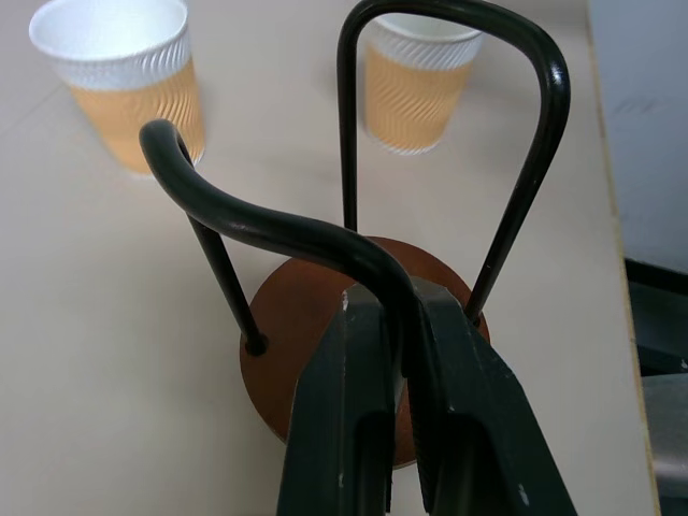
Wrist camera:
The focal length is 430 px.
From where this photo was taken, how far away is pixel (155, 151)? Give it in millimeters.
76
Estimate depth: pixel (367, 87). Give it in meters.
0.274
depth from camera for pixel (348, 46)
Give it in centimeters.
12.7
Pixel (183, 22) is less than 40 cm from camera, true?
yes
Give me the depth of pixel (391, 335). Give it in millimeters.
76
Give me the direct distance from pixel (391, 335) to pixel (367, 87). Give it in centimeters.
23.5
